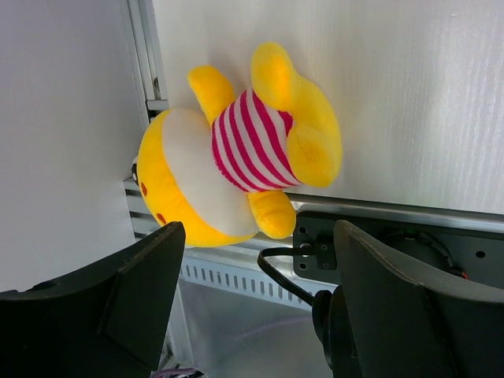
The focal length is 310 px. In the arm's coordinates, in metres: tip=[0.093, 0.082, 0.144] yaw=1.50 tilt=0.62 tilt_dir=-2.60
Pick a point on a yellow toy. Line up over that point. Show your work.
Yellow toy: at (214, 169)
Where the gripper would land: (299, 181)
Offset right in the image ~ -0.063 m
Offset up in the image ~ 0.003 m
Image right, in the arm's axes = (cos(yaw), sin(yaw)) = (cos(1.50), sin(1.50)) = (0.071, 0.997)
Image up, in the arm's axes = (-sin(yaw), cos(yaw)) = (-0.997, 0.071)
Move = offset right * image right + offset up * image up = -0.063 * (0.071, 0.997) + 0.003 * (-0.997, 0.071) = (-0.007, -0.063) m
Target = tip + move = (0.093, 0.082) + (-0.007, -0.063) = (0.086, 0.019) m
Length of the move = sqrt((-0.007)**2 + (-0.063)**2) = 0.063 m
Lined up to begin with (within 0.02 m)? 0.063 >= 0.02, so no
